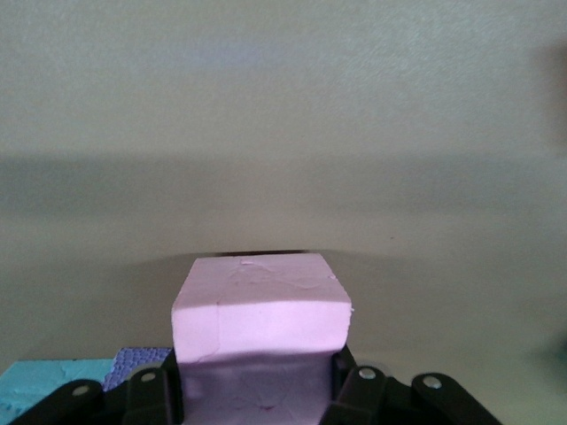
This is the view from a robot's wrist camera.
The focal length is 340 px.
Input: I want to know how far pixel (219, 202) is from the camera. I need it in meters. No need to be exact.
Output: The depth is 0.18 meters.
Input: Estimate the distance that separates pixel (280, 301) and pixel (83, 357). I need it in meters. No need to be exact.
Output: I'd say 0.16 meters.
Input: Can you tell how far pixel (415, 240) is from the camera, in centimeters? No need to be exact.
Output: Close to 19 centimeters.
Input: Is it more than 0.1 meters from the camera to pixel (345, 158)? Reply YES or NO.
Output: YES
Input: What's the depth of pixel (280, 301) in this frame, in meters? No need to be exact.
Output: Approximately 0.10 meters.
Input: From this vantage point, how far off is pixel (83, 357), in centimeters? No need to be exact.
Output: Depth: 20 centimeters.
